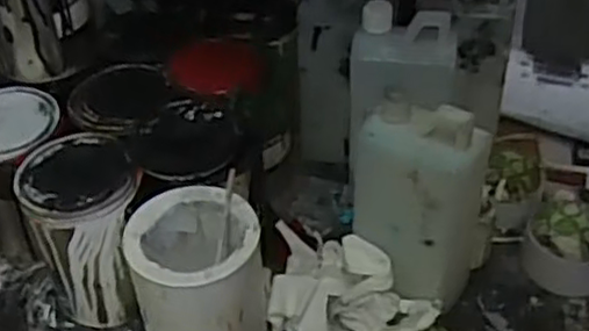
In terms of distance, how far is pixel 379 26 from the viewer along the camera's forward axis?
2.340 feet

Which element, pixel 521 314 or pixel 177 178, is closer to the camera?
pixel 177 178

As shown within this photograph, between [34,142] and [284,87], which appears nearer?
[34,142]

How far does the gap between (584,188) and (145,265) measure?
0.492m

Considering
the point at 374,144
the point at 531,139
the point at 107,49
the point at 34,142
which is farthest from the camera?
the point at 531,139

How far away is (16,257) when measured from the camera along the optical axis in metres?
0.794

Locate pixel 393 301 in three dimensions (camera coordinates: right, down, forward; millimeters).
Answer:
(84, 117, 691)

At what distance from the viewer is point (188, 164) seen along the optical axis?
0.708 meters

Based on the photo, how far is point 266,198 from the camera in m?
0.825

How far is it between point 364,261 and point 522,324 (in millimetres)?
158

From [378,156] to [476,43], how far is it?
198 mm

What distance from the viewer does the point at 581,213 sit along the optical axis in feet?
2.576

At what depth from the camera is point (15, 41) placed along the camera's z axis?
0.747 meters

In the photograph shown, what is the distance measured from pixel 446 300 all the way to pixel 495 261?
10.2 centimetres

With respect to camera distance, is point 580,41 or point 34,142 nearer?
point 34,142

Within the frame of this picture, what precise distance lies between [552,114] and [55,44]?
1.729 feet

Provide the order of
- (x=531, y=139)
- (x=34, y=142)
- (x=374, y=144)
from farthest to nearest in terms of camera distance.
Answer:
(x=531, y=139)
(x=34, y=142)
(x=374, y=144)

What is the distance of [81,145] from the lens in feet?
2.286

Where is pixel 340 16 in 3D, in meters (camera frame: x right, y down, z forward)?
(0.044, -0.144, 0.777)

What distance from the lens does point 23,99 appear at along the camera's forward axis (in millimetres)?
759

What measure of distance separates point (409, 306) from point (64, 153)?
331mm

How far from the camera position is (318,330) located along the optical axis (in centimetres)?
71.4

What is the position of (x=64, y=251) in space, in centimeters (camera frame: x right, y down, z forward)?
(-19.8, 7.4, 67.3)
